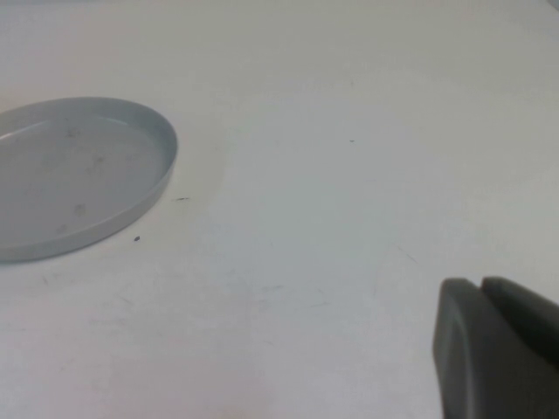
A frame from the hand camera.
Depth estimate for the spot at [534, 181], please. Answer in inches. 15.5
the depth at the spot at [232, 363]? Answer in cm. 27.8
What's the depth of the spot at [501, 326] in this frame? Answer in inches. 3.7
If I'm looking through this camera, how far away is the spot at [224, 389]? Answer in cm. 26.6
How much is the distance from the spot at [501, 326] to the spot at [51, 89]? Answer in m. 0.524
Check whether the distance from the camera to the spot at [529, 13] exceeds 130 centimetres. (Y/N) N
